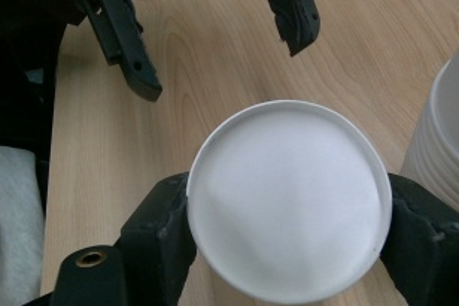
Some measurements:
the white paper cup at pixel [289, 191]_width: 52 millimetres
